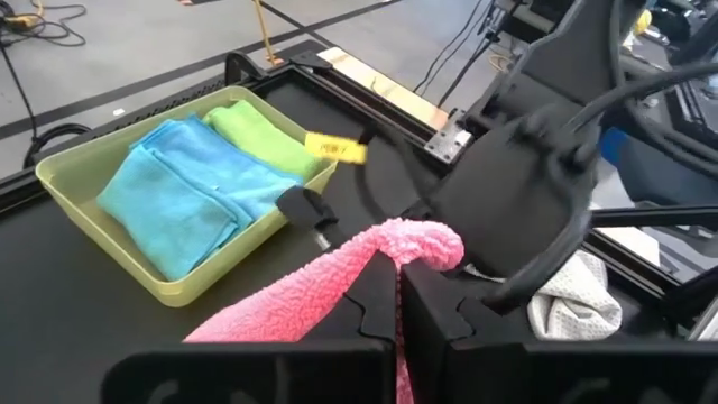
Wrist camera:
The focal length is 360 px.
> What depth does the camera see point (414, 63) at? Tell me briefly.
Seen from the camera, point (414, 63) lies at a depth of 2.771 metres.
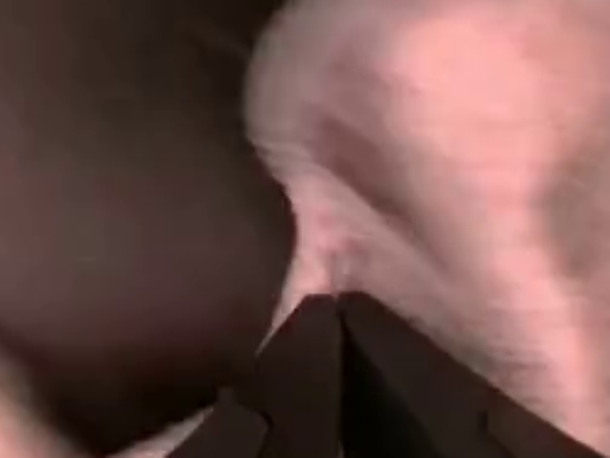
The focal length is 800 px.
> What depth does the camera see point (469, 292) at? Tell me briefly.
Seen from the camera, point (469, 292) lies at a depth of 0.115 metres.
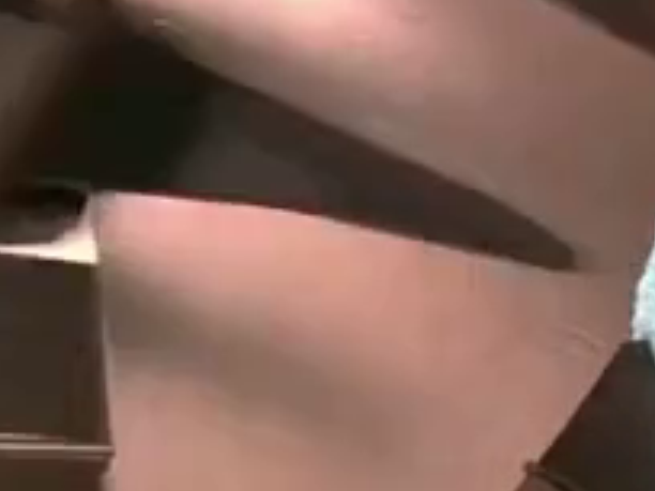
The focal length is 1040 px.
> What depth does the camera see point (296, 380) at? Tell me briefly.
Seen from the camera, point (296, 380) lies at a depth of 0.341 metres.
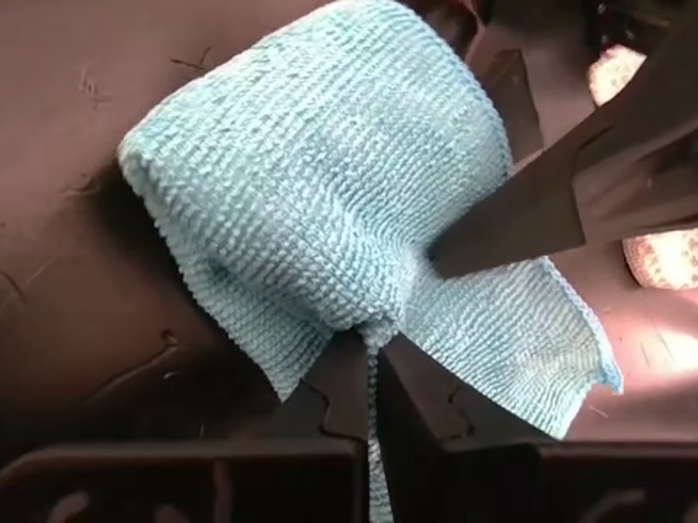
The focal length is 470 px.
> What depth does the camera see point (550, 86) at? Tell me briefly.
Seen from the camera, point (550, 86) lies at a depth of 0.159 metres.
